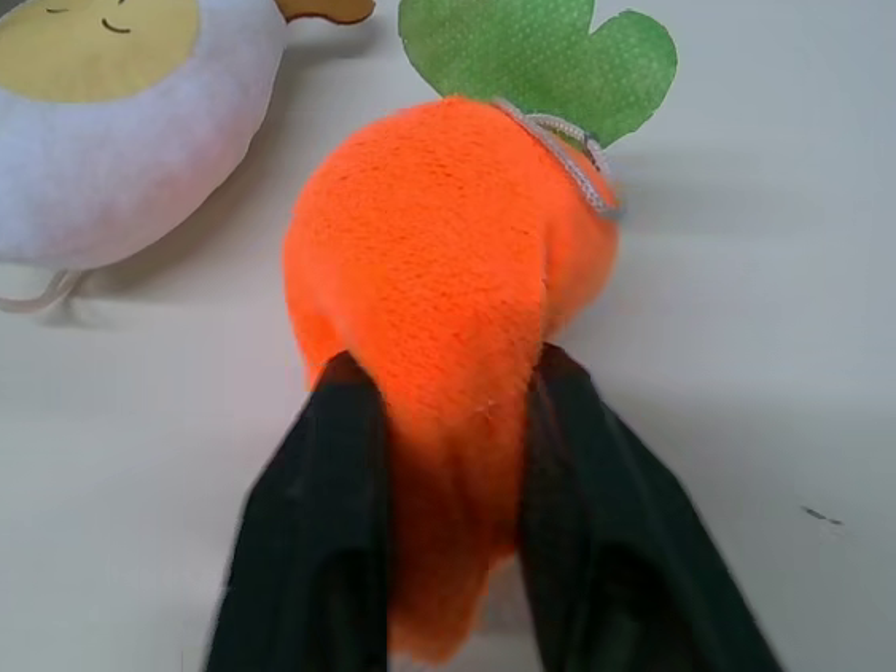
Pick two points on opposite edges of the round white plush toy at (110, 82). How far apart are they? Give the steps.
Actual size ≈ 6.1 cm
Edges: (29, 0), (215, 187)
Size in pixels = √((215 - 29)² + (187 - 0)²) = 264 px
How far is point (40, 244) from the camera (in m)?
0.13
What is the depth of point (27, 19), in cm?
14.0
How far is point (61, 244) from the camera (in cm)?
13.0
